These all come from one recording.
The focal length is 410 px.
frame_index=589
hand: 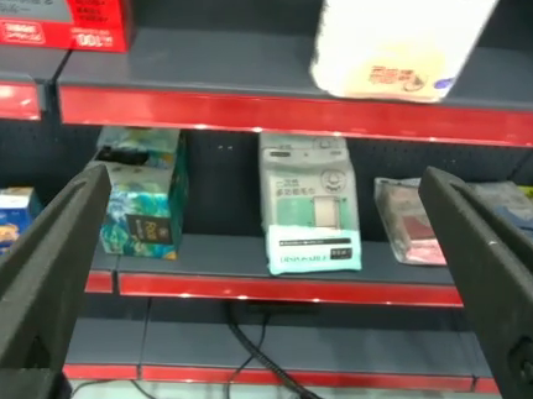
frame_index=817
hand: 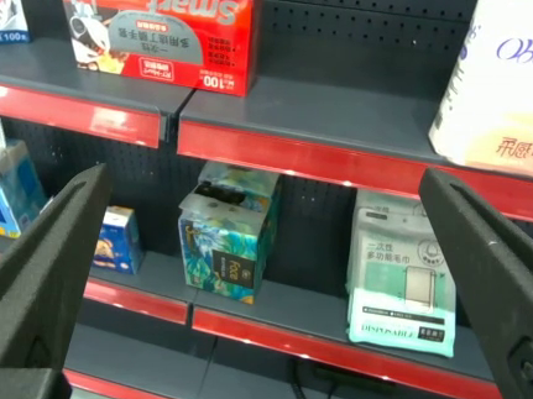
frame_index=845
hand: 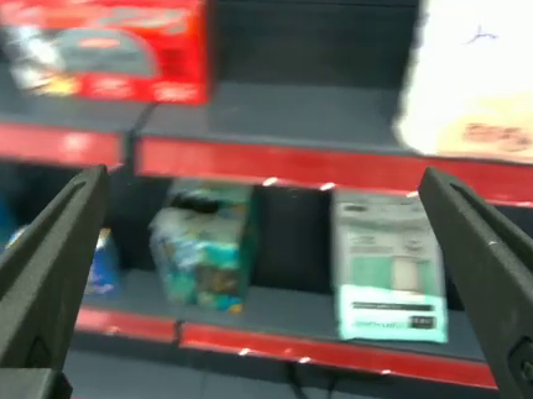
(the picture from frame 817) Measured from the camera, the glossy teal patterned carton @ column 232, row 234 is 60.2 cm away.
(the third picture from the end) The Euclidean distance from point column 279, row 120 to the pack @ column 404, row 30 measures 15.0 cm.
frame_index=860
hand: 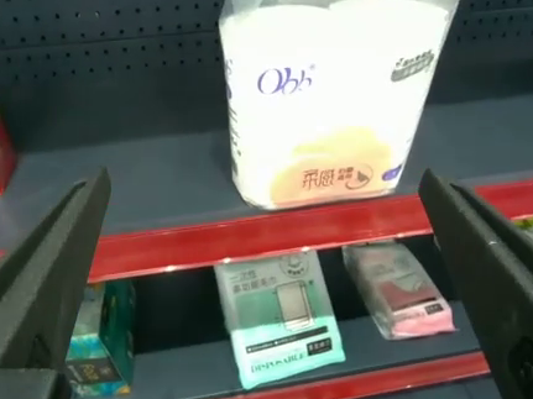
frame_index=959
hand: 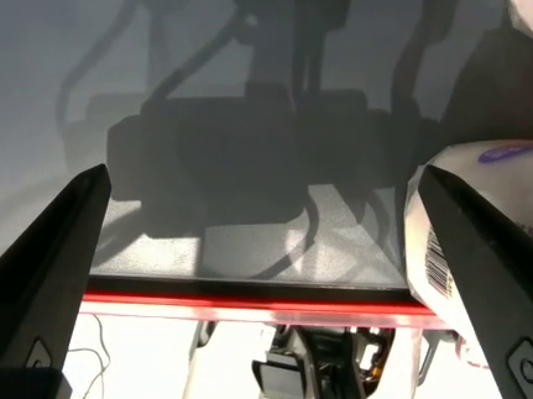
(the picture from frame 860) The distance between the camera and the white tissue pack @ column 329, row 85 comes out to 29.3 cm.
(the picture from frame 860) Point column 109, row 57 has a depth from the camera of 50.1 cm.
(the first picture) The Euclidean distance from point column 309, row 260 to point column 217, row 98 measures 38.8 cm.
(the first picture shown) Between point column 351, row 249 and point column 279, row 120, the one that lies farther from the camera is point column 351, row 249.
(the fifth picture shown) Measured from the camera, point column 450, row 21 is 16.8 cm away.
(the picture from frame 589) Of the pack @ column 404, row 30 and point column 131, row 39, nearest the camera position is the pack @ column 404, row 30.
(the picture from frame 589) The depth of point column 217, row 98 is 43.0 cm.
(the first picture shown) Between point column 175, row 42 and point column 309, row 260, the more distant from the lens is point column 309, row 260.
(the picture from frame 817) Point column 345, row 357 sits 68.4 cm from the camera.
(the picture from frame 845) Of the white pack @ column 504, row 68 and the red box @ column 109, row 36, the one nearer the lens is the white pack.
